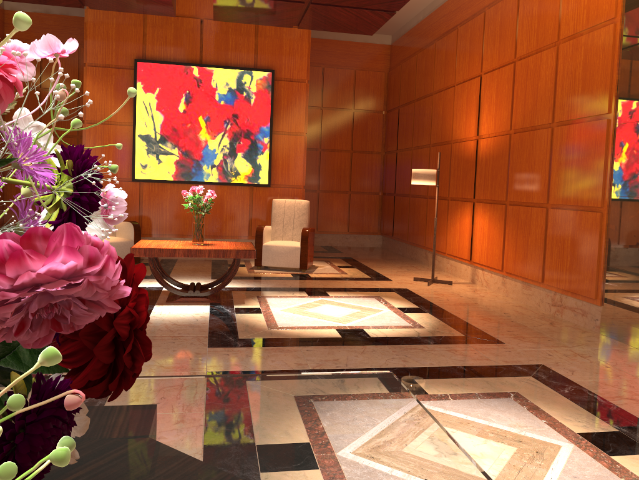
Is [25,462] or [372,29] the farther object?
[372,29]

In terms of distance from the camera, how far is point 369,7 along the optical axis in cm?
646

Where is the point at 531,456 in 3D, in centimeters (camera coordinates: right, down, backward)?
(96, 107, -249)

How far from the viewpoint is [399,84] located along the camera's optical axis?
10139 mm

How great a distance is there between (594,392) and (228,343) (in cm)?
244

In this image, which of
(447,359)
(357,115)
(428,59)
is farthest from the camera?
(357,115)

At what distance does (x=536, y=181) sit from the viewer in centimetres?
571

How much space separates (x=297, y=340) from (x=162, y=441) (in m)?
3.32

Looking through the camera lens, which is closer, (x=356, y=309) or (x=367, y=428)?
(x=367, y=428)

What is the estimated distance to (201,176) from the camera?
813 centimetres

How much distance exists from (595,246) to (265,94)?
512cm

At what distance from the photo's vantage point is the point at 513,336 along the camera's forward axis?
457 cm

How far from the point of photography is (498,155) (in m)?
6.52

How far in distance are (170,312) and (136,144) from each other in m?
3.80

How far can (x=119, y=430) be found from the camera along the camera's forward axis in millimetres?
944

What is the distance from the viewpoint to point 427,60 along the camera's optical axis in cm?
881

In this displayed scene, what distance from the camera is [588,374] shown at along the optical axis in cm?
367

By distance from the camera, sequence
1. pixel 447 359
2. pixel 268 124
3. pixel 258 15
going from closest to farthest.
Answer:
pixel 447 359 → pixel 258 15 → pixel 268 124

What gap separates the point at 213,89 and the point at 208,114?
36cm

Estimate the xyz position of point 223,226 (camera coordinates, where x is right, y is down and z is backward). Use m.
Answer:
(-1.45, 0.13, -8.30)

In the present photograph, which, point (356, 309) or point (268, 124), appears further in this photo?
point (268, 124)

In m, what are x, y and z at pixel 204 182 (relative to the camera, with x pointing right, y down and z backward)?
(-1.69, -0.52, -8.14)

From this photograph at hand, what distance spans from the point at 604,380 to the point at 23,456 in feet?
12.8
